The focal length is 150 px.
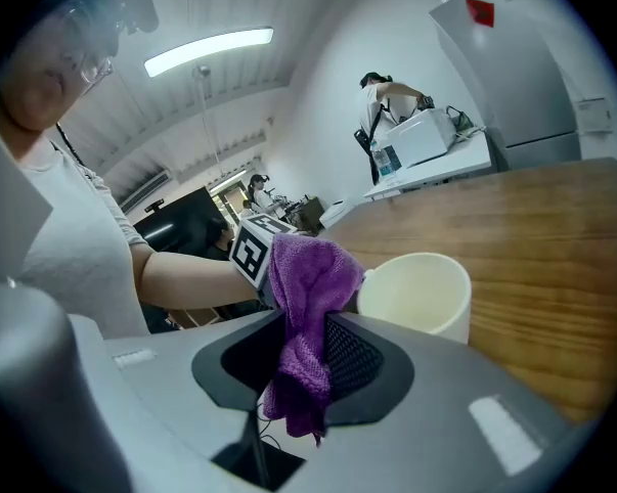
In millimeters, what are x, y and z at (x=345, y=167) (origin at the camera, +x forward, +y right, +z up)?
(2423, 640, 1362)

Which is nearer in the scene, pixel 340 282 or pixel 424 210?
pixel 340 282

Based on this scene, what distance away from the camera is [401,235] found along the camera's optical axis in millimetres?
340

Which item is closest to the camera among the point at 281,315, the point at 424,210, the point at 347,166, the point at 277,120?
the point at 281,315

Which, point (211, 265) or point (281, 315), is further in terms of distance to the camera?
point (211, 265)

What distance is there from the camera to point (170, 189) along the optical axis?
2.583 metres

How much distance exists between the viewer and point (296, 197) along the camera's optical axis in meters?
4.539

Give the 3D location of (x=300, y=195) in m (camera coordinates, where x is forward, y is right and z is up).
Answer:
(4.245, -0.234, 1.446)

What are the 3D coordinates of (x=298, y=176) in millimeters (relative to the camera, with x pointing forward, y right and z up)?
(3704, -261, 1794)

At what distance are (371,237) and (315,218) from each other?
11.005 feet

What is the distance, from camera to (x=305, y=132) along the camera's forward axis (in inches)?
100.53

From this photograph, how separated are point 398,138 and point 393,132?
0.051m

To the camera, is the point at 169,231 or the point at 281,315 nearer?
the point at 281,315

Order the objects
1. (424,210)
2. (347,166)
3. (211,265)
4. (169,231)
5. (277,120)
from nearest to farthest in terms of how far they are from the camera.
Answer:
(211,265), (424,210), (169,231), (347,166), (277,120)

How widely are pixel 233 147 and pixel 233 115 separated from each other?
1.312 metres

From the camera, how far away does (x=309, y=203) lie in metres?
3.652

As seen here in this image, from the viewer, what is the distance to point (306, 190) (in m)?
3.851

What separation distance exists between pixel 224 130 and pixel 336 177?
2.646 meters

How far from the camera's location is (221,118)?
2.150 meters

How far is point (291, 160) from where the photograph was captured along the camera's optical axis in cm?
349.1

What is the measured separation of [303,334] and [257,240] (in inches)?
4.63

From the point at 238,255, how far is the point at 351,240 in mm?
364

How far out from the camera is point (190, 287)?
21.7cm
